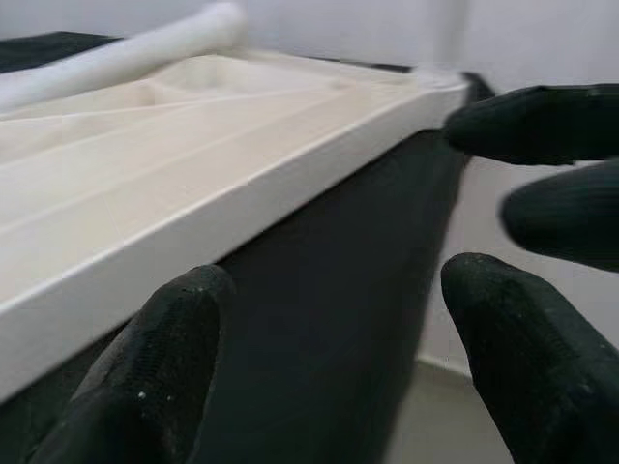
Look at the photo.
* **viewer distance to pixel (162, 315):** 72 millimetres
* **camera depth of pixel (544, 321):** 67 millimetres
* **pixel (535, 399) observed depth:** 63 millimetres
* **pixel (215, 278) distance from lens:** 92 millimetres
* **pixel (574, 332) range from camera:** 64 millimetres
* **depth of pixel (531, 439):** 64 millimetres
